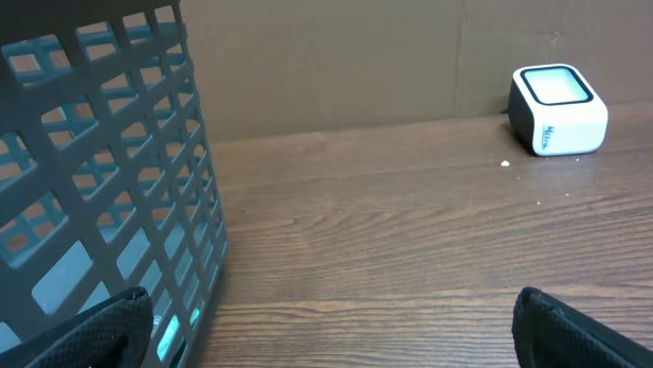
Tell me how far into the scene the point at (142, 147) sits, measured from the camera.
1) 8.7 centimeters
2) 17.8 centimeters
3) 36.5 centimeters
2) 17.8 centimeters
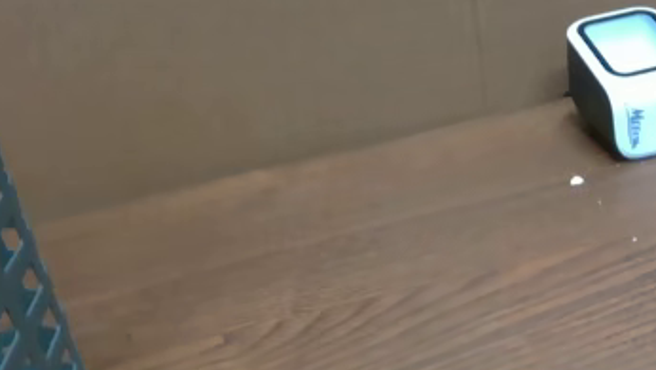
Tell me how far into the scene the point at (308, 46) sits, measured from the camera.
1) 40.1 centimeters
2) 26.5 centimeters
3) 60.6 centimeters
3) 60.6 centimeters
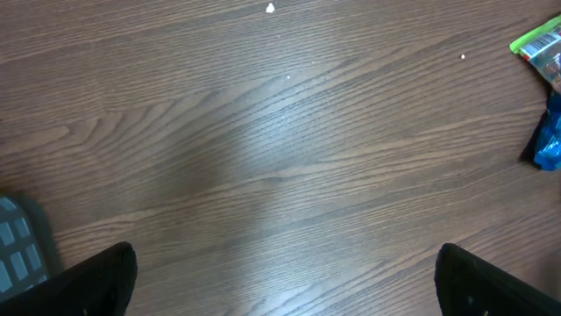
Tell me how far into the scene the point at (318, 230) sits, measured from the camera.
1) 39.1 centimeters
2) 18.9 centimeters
1) 39.1 centimeters
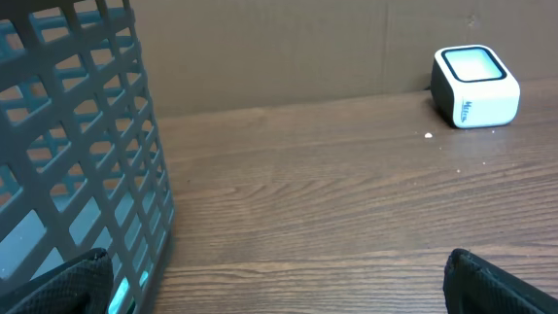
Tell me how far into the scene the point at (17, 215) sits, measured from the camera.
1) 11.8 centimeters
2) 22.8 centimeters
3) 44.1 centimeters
1) 11.8 centimeters
